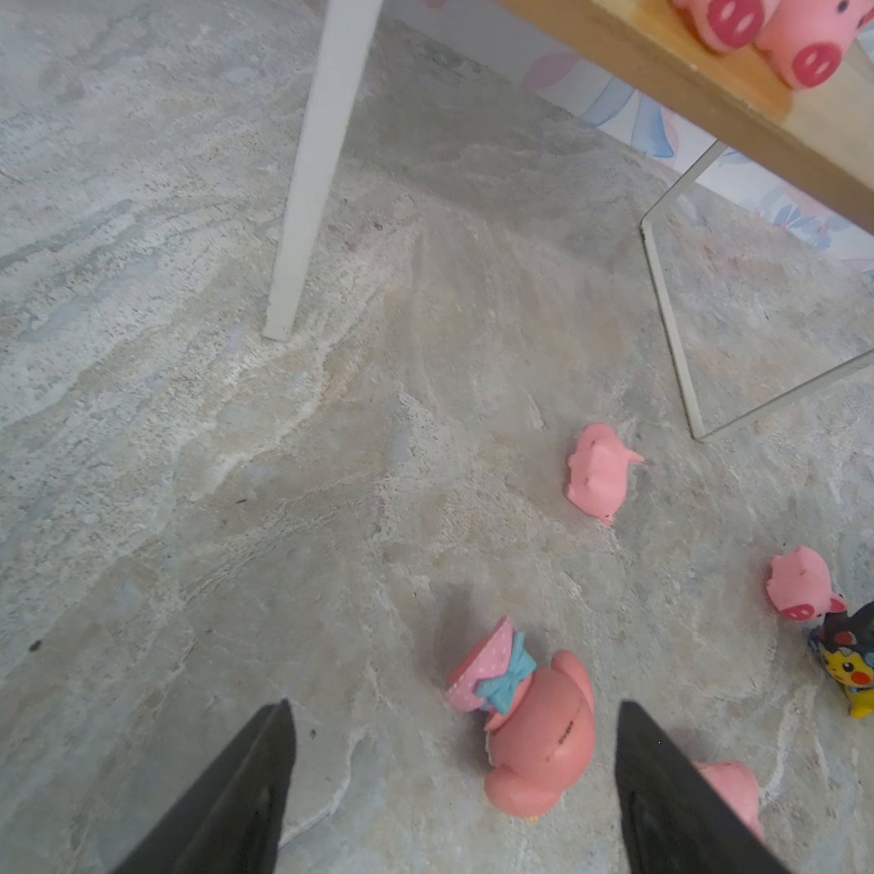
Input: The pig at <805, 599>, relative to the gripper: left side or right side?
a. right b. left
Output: a. right
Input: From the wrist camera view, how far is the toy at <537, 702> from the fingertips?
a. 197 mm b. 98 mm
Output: b. 98 mm
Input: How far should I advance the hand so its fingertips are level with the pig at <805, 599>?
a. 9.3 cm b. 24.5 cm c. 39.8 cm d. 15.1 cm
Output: d. 15.1 cm
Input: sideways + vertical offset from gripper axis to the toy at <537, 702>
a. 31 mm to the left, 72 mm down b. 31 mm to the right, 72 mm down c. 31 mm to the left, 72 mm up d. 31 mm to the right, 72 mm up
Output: b. 31 mm to the right, 72 mm down
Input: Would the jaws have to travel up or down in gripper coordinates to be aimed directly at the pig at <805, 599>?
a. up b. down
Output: b. down
